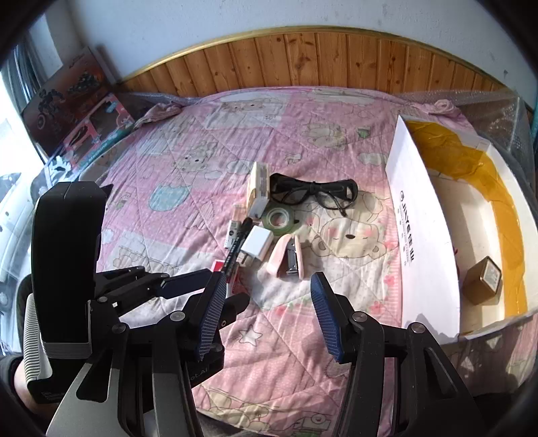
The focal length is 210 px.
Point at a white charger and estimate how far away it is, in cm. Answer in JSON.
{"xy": [257, 247], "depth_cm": 27.7}
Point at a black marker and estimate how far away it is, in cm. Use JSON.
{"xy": [237, 245], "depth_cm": 28.2}
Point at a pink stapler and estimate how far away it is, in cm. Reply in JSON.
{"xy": [287, 257], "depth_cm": 27.1}
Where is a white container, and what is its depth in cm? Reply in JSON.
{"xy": [423, 235], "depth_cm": 17.5}
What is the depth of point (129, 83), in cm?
61.4
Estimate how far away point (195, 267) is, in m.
0.293
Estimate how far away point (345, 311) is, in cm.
8.1
